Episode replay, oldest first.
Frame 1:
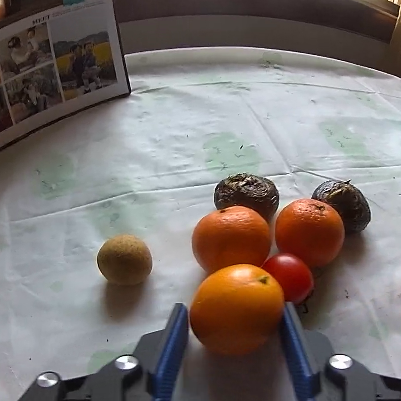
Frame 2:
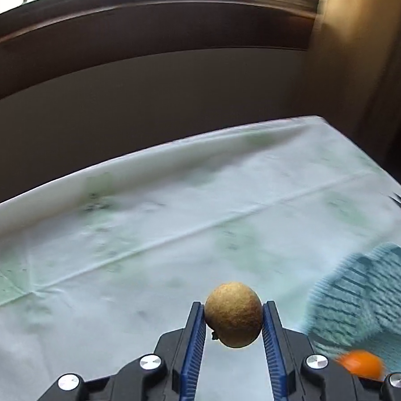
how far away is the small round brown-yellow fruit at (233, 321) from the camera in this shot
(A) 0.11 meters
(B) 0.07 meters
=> A
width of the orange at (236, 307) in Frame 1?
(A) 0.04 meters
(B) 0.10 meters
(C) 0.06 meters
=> A
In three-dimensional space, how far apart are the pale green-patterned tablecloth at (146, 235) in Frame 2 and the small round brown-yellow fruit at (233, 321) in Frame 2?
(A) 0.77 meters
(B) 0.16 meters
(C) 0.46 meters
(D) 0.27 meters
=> B
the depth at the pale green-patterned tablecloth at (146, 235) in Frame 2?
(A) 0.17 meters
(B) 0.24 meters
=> B
